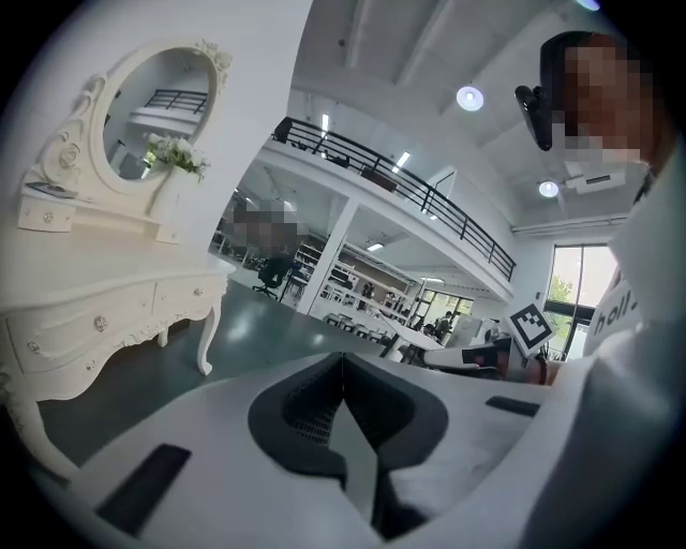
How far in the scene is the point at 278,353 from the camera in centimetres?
144.7

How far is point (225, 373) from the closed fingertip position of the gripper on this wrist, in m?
1.27

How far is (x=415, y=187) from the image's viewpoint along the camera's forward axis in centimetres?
328.0

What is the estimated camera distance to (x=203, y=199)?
75.0cm

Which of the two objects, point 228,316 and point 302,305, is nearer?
point 228,316

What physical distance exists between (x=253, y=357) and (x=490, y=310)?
647.7 cm

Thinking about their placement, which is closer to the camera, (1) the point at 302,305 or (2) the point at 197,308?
(2) the point at 197,308

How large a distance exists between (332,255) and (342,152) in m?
2.37

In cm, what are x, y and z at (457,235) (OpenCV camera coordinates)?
(288.9, -100.4, 348.3)

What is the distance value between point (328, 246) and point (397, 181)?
219.4 centimetres

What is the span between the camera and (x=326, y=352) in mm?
1943

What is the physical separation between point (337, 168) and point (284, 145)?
120.5cm

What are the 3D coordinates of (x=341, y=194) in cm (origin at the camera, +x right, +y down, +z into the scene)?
(0.6, -157.0, 295.0)

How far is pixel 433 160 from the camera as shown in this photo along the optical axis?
11.868 ft

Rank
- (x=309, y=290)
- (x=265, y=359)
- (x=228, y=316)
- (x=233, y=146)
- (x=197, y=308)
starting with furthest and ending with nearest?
(x=309, y=290) > (x=228, y=316) > (x=265, y=359) > (x=233, y=146) > (x=197, y=308)

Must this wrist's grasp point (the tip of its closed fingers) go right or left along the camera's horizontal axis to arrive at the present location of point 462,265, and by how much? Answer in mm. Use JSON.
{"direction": "right", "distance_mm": 2869}

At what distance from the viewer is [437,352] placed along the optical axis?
0.603 ft

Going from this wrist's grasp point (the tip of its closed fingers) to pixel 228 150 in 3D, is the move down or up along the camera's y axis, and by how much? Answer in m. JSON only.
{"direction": "up", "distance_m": 0.820}

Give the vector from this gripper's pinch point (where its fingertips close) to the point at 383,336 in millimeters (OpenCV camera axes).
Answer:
(925, 1293, 3305)

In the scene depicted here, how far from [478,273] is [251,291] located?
5.26 m

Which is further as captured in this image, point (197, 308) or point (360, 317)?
point (360, 317)

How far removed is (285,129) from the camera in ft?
9.26

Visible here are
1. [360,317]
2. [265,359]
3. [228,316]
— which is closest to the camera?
[265,359]

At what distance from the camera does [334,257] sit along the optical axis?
303.9 centimetres

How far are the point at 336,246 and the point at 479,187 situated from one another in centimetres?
479.5

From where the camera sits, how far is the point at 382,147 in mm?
3604

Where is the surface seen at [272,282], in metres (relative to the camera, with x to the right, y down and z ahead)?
(-1.547, 0.159, 3.520)
